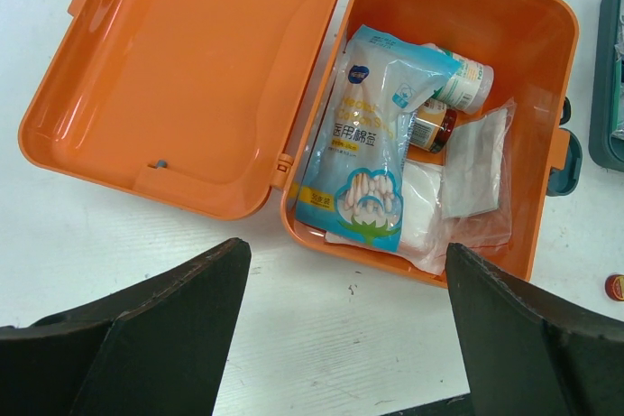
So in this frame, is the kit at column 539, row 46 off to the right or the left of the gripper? right
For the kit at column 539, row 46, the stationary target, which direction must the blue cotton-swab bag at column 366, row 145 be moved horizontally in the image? right
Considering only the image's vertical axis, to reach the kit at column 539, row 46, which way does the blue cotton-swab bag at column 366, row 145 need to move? up
